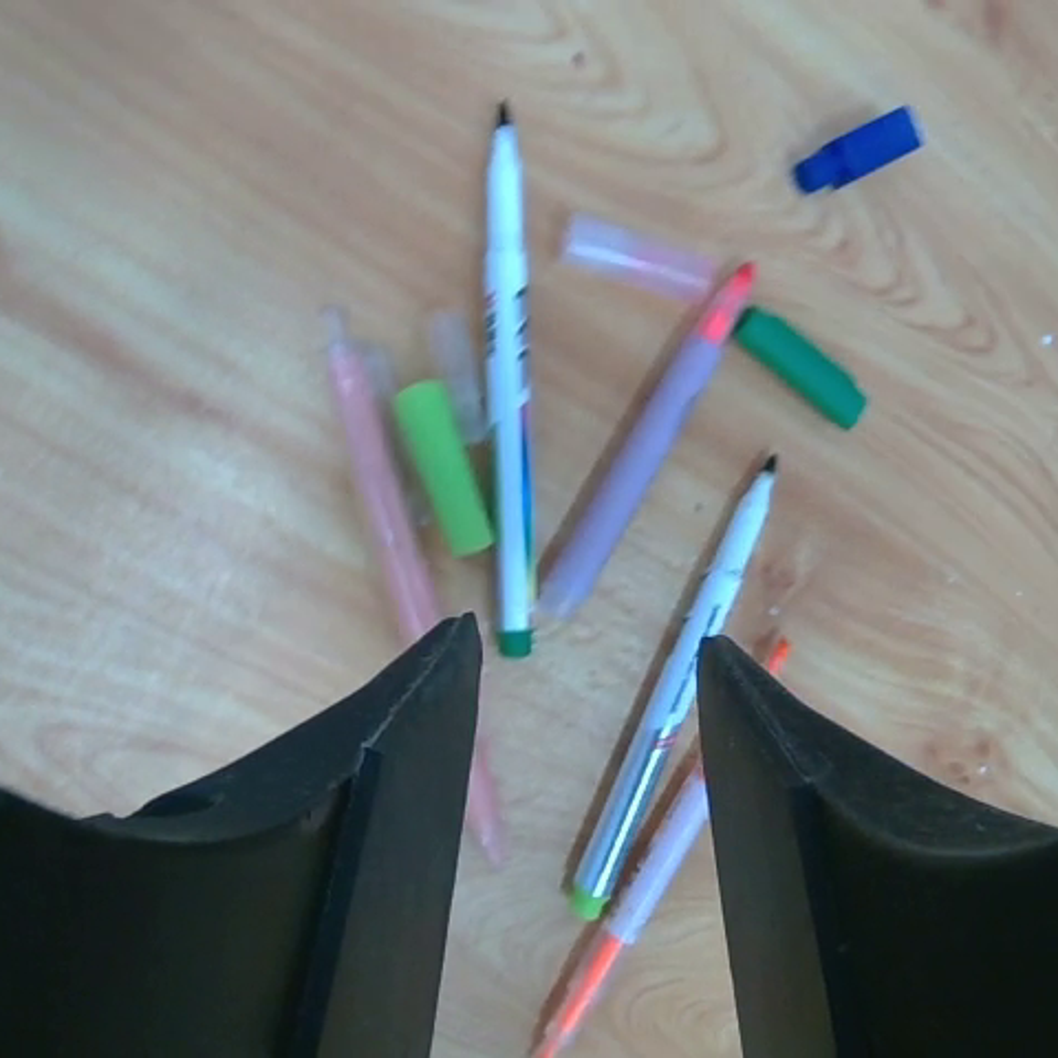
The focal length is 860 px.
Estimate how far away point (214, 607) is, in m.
0.20
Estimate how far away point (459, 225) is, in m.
0.21
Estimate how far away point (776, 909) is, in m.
0.08
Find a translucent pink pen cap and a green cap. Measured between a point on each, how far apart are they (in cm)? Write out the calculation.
Translucent pink pen cap: at (627, 254), depth ≈ 21.9 cm
Green cap: at (792, 358), depth ≈ 22.8 cm
Offset across the image ≈ 5.1 cm
Depth offset = 22.8 − 21.9 = 0.9 cm
Total distance = √(offset across the image² + depth offset²) = √(5.1² + 0.9²) = 5.2 cm
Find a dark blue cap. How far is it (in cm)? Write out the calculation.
Pixel: (880, 142)
Edge pixels: (796, 184), (913, 125)
Span in pixels = √((913 − 796)² + (184 − 125)²) = 131 px
Real span ≈ 3.4 cm
Depth = focal length × real span ÷ span in pixels = 860 × 3.4 ÷ 131 = 22.3 cm
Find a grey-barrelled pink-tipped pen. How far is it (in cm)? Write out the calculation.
Pixel: (616, 501)
Edge pixels: (551, 615), (750, 262)
Span in pixels = √((750 − 551)² + (615 − 262)²) = 405 px
Real span ≈ 10.6 cm
Depth = focal length × real span ÷ span in pixels = 860 × 10.6 ÷ 405 = 22.5 cm
